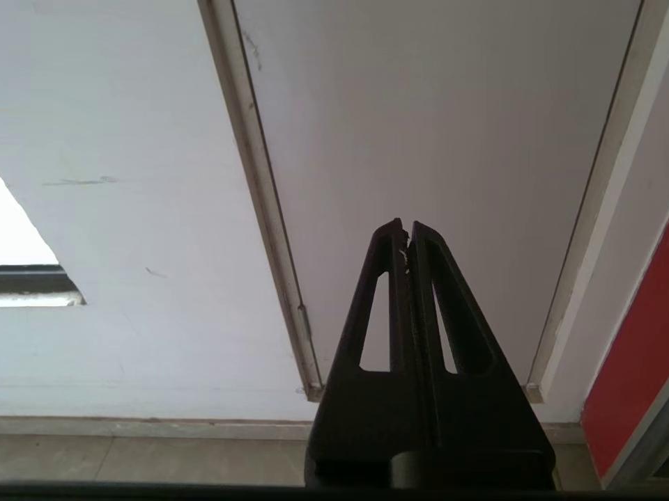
depth reading for point <150, 243>: 80.7 centimeters
point <239, 53> camera distance: 61.3 centimeters
distance from camera to point <226, 322>: 92.8 centimeters
